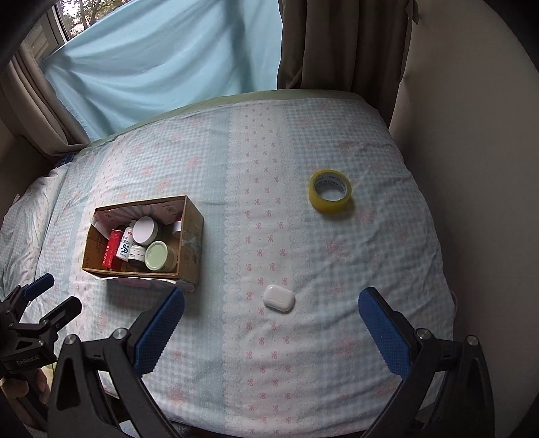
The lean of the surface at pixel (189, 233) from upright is 2°.
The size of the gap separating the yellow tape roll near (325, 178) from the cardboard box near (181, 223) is 23.6cm.
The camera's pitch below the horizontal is 63°.
